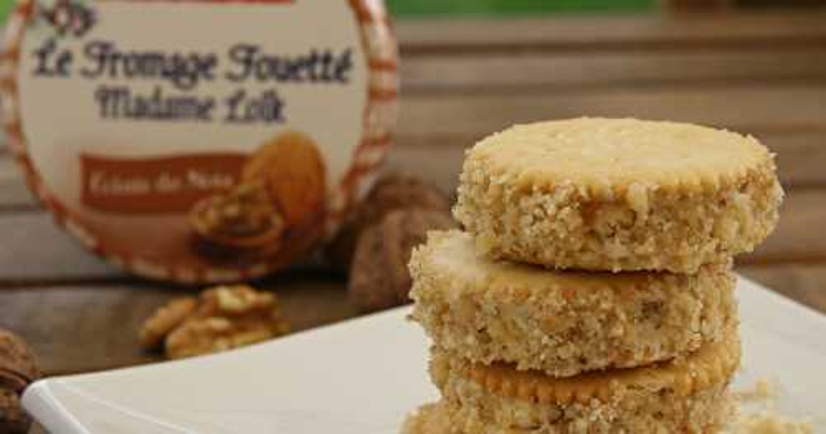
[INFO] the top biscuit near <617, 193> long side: 5.1 centimetres
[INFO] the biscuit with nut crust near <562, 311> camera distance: 37.4 centimetres
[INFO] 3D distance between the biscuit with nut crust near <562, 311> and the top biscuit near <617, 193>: 2.1 centimetres
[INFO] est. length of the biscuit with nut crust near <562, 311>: 5.3 centimetres
